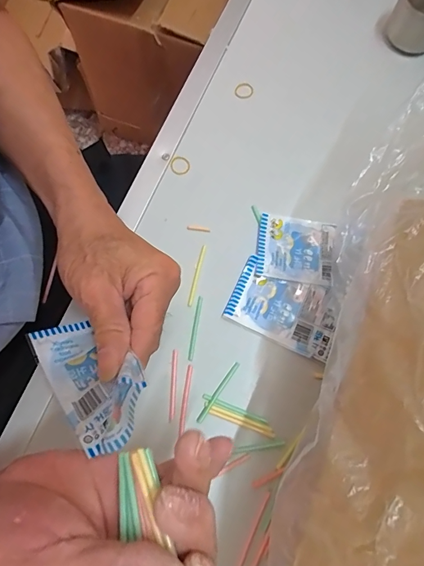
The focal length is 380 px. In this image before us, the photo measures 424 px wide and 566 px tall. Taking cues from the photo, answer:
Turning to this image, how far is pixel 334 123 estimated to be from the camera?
53.5 cm

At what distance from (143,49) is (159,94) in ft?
0.27

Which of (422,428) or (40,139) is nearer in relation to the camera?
(422,428)

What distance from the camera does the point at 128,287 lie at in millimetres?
259

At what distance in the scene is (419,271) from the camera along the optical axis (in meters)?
0.20

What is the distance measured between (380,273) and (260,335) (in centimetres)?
14.5

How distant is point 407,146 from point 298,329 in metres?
0.17

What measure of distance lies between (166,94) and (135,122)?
13.8 centimetres

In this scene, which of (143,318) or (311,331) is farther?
(311,331)

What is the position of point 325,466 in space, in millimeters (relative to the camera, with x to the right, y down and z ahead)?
(59, 96, 200)

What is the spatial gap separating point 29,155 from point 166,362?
0.663ft

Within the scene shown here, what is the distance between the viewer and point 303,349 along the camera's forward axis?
0.34m

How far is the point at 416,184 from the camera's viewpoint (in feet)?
0.88

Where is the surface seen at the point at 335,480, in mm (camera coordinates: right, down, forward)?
(63, 100, 194)

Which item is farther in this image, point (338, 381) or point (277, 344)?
point (277, 344)

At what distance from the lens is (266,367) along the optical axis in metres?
0.34

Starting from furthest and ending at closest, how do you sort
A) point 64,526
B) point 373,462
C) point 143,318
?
1. point 143,318
2. point 373,462
3. point 64,526

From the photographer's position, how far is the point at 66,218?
0.892 ft

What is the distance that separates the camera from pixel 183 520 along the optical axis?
0.15 m

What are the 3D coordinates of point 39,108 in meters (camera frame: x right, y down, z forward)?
(-0.133, -0.133, 0.296)

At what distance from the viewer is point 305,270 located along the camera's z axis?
14.50 inches

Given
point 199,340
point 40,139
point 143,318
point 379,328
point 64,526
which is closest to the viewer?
point 64,526

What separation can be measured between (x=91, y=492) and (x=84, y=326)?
0.392 ft
